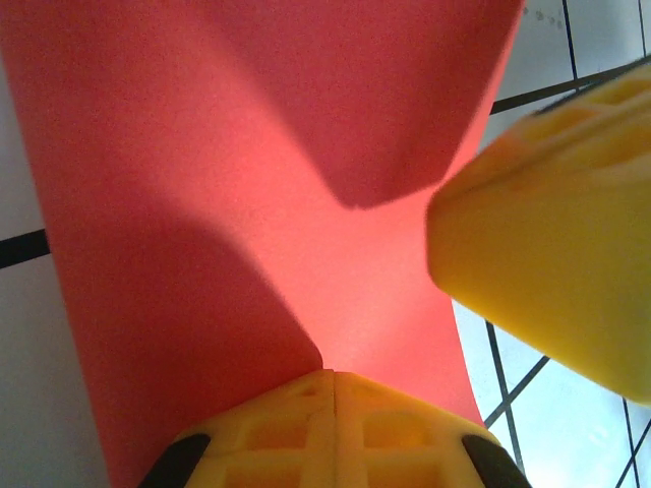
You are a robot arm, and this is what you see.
Question: Need depth of the spot at pixel (291, 398) from the camera. (Unit: inches)
Answer: 3.0

Question: Which of the spot at pixel (65, 197) and the spot at pixel (392, 311) is at the greater distance from the camera?
Answer: spot at pixel (392, 311)

Question: From this vantage point, how far off is the spot at pixel (48, 123)? (Unit: inches)
Answer: 2.5

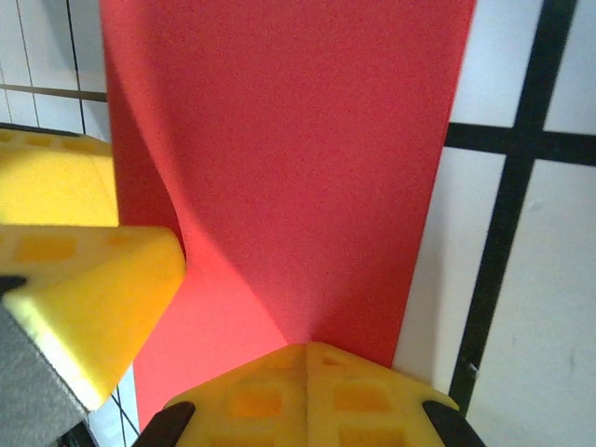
Question: Need depth of the spot at pixel (261, 95) from the camera. (Unit: inches)
Answer: 3.2

Question: Which of the spot at pixel (230, 247) and the spot at pixel (311, 47) is at the greater distance from the camera?
Answer: spot at pixel (230, 247)

Question: From this vantage point, how far off is the spot at pixel (335, 395)? (Unit: inches)
Answer: 2.7

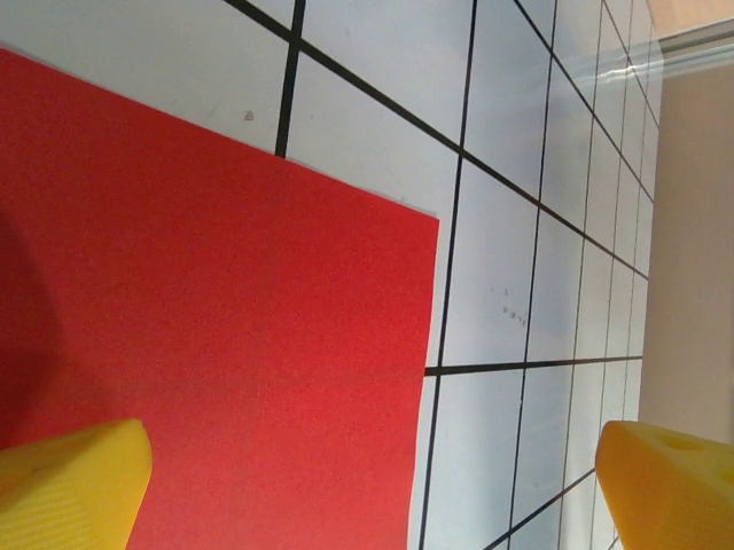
Question: Need depth of the spot at pixel (440, 511) from the camera. (Unit: inches)
Answer: 8.2

Question: Which of the spot at pixel (720, 197) and the spot at pixel (497, 419) is at the greater distance from the camera?
Answer: spot at pixel (720, 197)

Question: From this vantage point, how far off is the spot at pixel (268, 191)? (Unit: inches)
Answer: 5.0

